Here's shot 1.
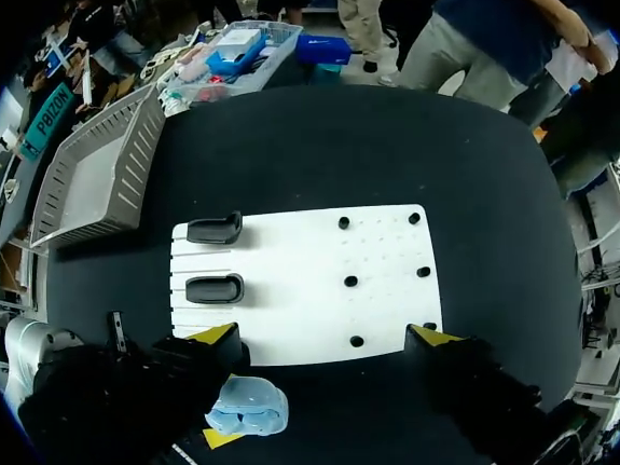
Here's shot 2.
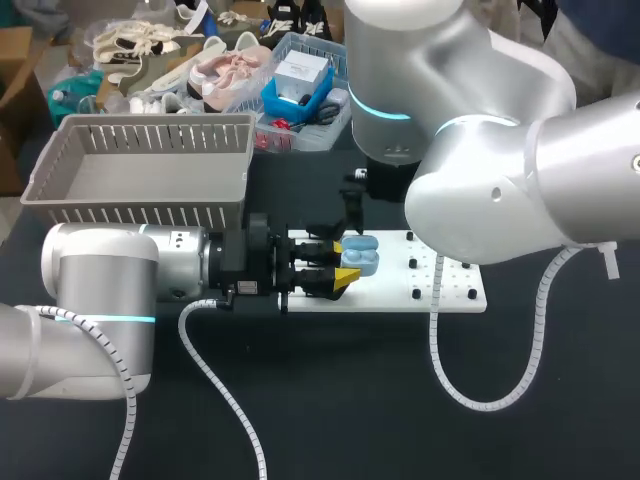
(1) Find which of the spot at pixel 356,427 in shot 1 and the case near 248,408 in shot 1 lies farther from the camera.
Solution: spot at pixel 356,427 in shot 1
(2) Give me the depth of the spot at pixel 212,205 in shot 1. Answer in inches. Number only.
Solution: 10.2
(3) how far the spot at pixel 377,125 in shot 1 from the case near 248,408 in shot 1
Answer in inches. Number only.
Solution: 13.6
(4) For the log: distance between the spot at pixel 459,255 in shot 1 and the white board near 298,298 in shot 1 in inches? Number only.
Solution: 7.9
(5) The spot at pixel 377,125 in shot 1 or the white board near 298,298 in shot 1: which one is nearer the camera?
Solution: white board near 298,298 in shot 1
